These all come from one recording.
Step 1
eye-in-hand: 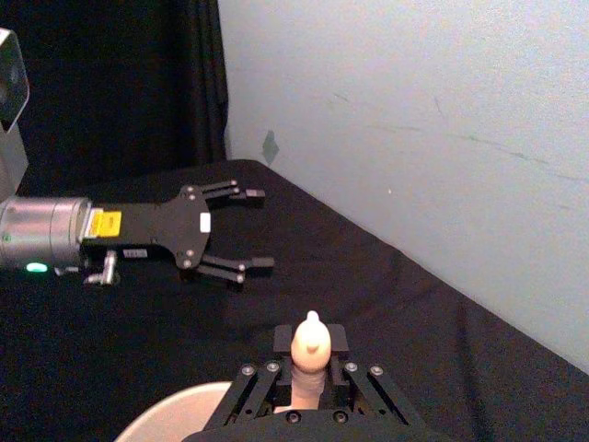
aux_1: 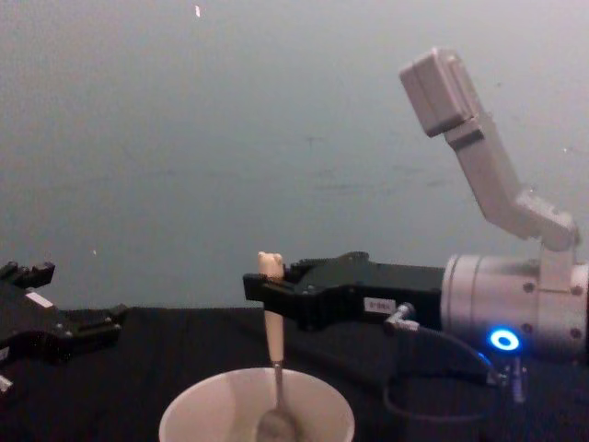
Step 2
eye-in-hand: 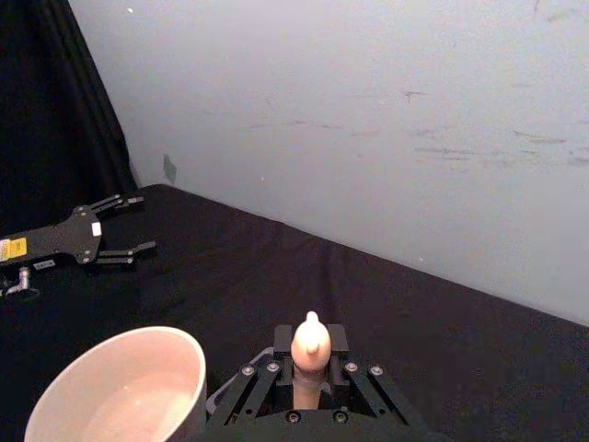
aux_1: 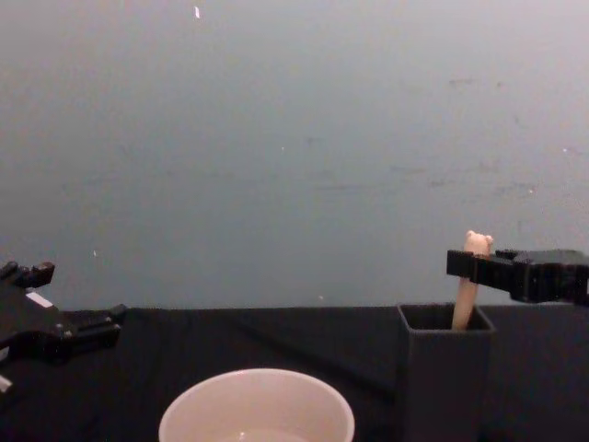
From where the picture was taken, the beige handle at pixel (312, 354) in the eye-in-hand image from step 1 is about 0.139 m away.
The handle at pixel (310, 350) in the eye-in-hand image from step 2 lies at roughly 0.137 m from the camera.
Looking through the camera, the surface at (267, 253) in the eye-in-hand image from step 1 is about 0.497 m away.
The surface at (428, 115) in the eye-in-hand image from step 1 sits 0.418 m from the camera.
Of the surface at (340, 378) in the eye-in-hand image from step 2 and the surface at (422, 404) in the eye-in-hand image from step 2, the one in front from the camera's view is the surface at (340, 378) in the eye-in-hand image from step 2.
